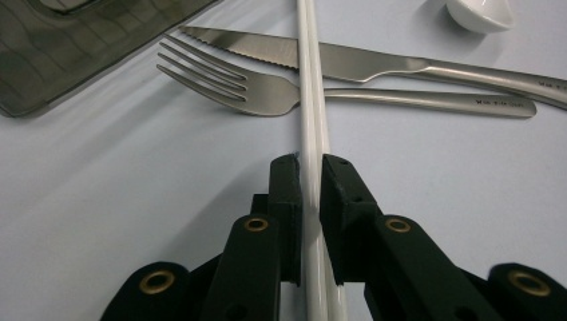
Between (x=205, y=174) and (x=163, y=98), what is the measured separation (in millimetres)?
43

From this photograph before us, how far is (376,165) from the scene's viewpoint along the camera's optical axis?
13.3cm

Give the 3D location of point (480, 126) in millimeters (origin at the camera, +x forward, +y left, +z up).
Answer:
(149, -102, 18)

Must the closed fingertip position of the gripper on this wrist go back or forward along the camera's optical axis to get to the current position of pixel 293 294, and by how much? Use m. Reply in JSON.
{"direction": "back", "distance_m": 0.024}

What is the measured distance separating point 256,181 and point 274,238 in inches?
2.44

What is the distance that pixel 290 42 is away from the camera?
153 mm

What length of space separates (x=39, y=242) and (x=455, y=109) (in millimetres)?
191

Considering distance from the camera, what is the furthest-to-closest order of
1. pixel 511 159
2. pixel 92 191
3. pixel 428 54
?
1. pixel 428 54
2. pixel 511 159
3. pixel 92 191

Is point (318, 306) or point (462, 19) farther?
point (462, 19)

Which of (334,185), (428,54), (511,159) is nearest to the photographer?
(334,185)

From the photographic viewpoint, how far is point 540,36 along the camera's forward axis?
182mm

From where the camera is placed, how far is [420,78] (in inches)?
6.15

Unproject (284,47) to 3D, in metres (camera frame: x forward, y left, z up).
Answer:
(0.151, 0.000, 0.059)

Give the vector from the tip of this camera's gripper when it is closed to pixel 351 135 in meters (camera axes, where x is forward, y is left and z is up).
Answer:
(0.024, -0.022, 0.019)

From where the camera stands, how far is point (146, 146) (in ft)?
0.406

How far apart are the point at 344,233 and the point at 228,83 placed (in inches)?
3.78

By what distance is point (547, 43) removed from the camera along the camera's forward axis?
18.0 centimetres

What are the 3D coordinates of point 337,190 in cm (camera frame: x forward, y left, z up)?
(7.9, -1.5, -0.8)

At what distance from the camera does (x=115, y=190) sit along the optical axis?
4.53 inches

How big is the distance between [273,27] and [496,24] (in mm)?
119

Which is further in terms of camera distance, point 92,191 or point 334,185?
point 92,191

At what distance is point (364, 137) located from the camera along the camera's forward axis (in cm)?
13.8

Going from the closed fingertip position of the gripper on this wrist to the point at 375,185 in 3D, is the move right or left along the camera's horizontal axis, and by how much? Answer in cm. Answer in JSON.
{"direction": "right", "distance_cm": 3.1}

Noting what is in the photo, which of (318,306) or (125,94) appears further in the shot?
(125,94)

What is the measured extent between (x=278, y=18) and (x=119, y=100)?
9.4 cm

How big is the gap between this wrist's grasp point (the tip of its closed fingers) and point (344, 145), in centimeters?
3.1

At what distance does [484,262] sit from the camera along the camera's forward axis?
121 millimetres
